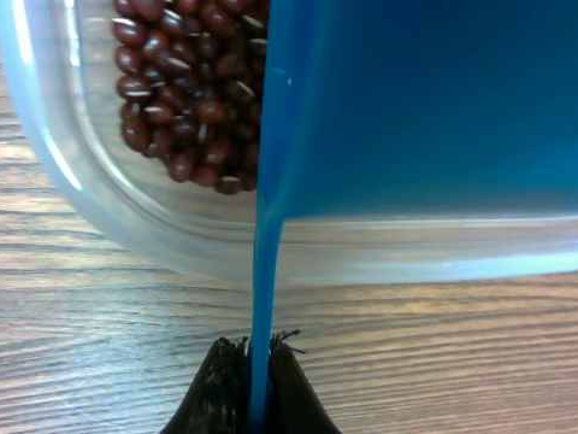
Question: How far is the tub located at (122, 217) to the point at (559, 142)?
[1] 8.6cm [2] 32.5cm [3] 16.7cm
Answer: 3

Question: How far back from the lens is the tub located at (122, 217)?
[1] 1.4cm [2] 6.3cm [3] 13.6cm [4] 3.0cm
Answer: 3

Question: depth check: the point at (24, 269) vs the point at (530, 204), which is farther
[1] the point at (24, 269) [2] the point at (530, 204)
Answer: 2

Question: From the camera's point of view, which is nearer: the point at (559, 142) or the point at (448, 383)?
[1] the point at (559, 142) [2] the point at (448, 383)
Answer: 1

